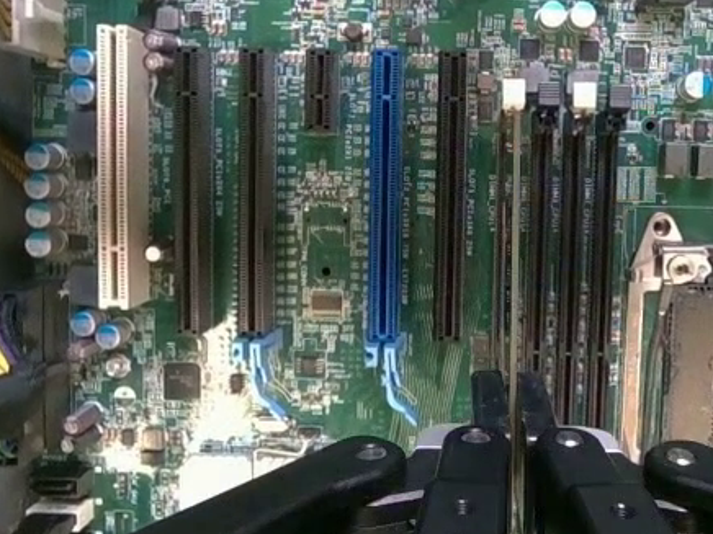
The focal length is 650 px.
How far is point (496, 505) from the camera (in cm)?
8.8
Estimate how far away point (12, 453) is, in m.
0.182
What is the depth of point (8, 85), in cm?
19.6
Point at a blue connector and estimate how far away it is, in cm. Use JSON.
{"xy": [383, 343], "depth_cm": 19.8}
